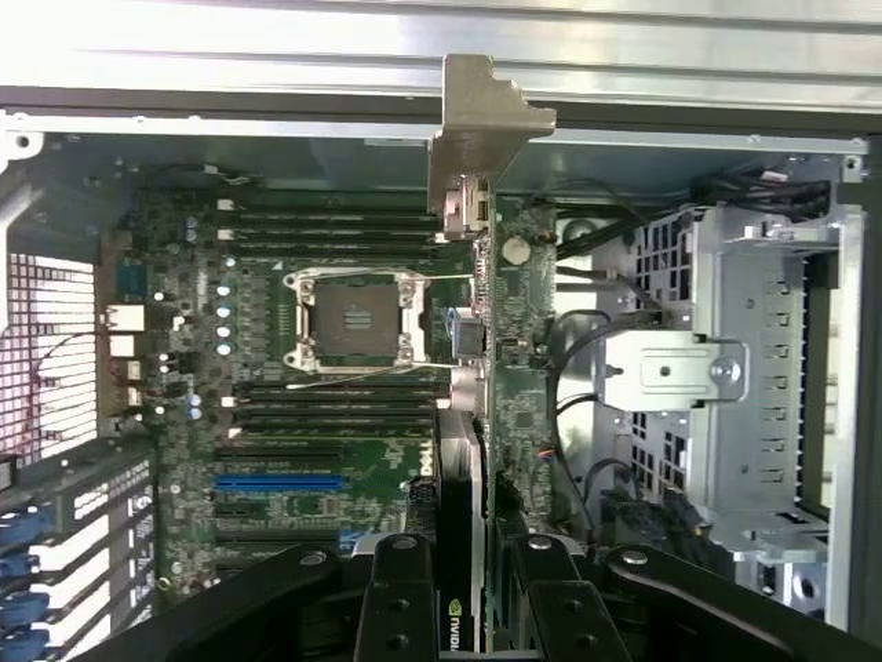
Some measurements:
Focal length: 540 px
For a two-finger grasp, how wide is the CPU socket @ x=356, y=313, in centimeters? 8.6
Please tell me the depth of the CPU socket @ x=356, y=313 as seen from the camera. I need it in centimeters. 38.6
